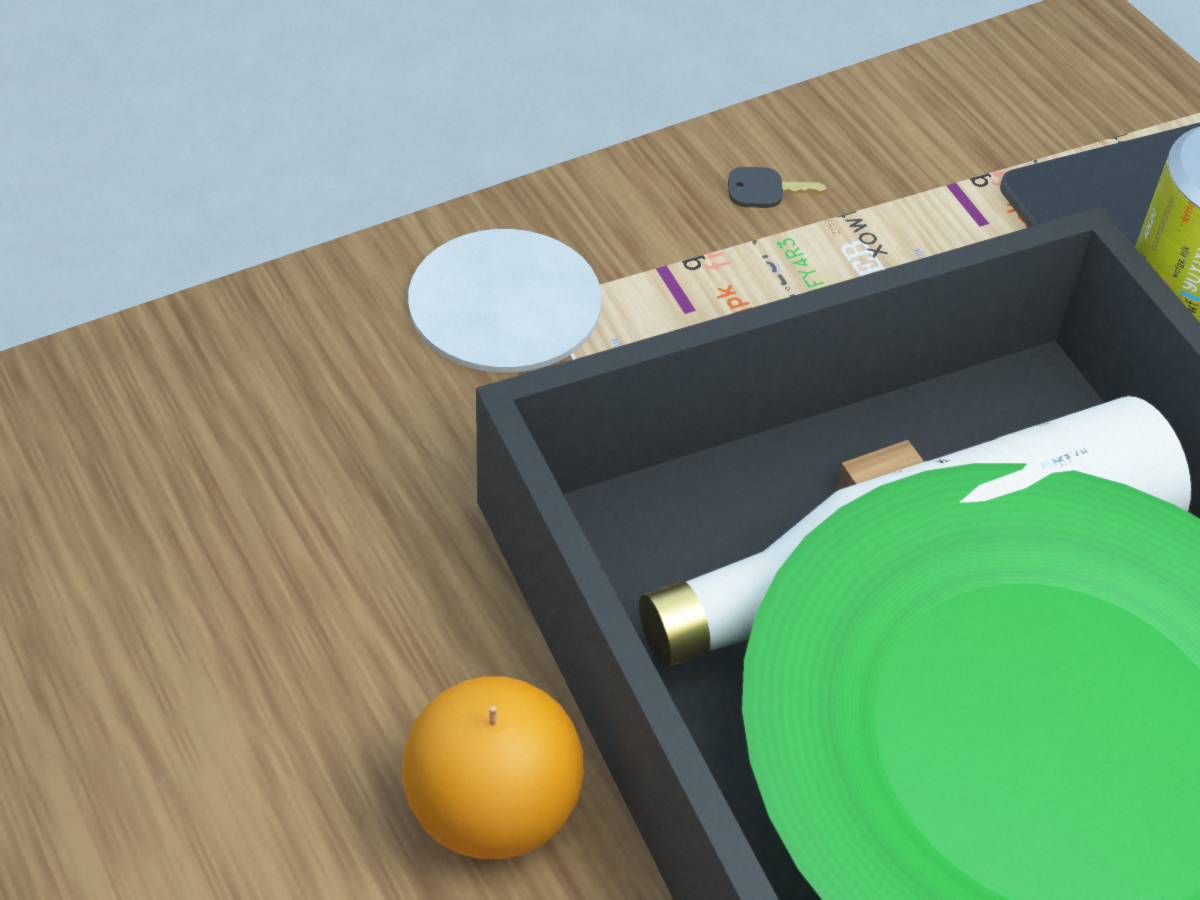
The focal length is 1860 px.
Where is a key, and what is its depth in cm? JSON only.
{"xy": [764, 187], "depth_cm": 94.2}
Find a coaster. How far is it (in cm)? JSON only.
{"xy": [504, 300], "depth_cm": 88.0}
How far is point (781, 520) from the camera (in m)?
0.80
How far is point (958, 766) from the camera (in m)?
0.68
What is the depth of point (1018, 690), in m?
0.70
